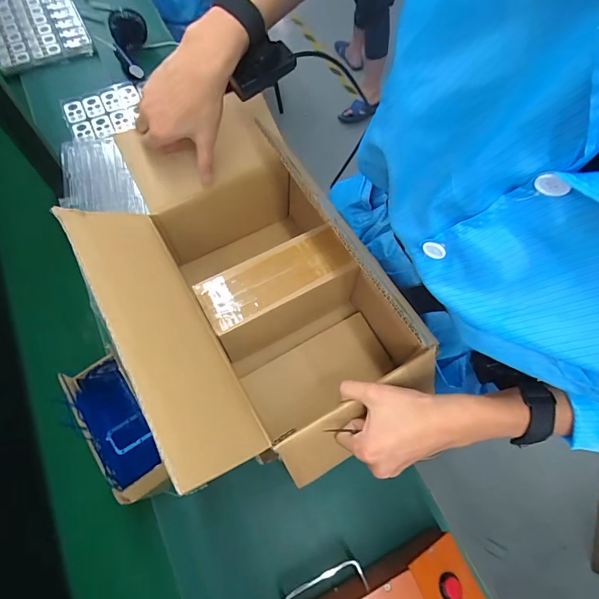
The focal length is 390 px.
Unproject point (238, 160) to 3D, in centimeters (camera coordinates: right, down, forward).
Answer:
(-7.7, -17.6, 48.8)

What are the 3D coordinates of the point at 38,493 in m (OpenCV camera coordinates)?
(-0.490, 0.365, 0.724)

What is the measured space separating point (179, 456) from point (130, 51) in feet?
3.61

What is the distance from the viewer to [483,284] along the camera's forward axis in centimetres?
31.2

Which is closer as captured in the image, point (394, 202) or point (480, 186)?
point (480, 186)

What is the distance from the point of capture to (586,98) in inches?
7.66

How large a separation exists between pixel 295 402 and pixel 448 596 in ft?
0.99

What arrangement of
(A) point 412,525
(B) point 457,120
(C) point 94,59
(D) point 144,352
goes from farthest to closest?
(C) point 94,59, (A) point 412,525, (D) point 144,352, (B) point 457,120

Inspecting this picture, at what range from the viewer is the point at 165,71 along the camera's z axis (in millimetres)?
363

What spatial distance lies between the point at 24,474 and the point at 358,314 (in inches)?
26.82

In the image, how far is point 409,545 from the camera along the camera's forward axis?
544 millimetres

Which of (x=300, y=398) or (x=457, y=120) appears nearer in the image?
(x=457, y=120)

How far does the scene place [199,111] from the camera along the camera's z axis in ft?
1.27

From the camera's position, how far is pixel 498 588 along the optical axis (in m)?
1.20

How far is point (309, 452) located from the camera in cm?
39.2

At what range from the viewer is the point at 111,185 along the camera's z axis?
2.467 feet

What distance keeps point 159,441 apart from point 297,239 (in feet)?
0.91

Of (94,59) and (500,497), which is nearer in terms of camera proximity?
(94,59)

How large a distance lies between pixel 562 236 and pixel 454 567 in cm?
45.7

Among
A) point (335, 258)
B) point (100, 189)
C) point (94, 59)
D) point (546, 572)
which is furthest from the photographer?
point (546, 572)

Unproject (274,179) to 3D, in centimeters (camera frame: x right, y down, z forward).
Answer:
(-3.5, -16.6, 53.4)

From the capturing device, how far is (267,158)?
0.50m

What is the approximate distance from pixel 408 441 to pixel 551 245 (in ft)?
0.67
